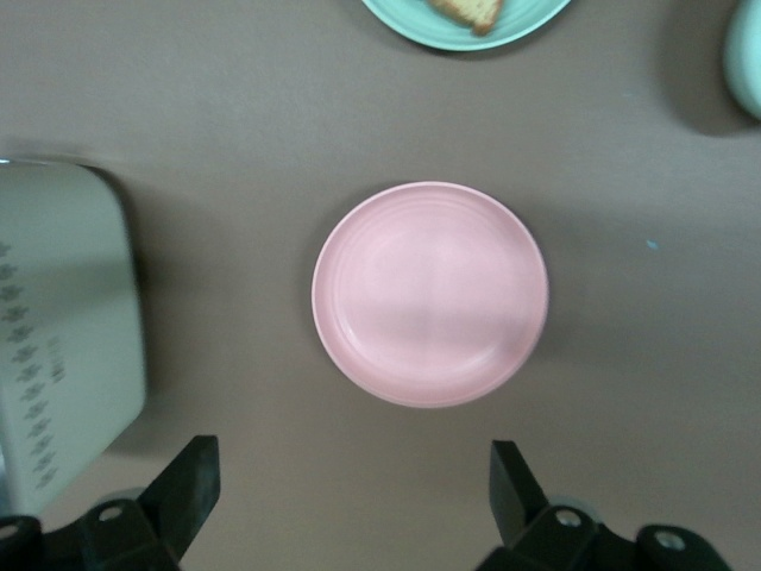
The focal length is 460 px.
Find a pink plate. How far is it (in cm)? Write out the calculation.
Pixel: (429, 286)
Edges: (312, 295), (547, 295)
Apparent size = 547 − 312 = 235 px
Real size ≈ 20.3 cm
Distance = focal length × real size ÷ apparent size = 460 × 20.3 ÷ 235 = 39.7 cm
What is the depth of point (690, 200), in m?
0.379
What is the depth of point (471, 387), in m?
0.420
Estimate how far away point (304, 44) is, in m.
0.358
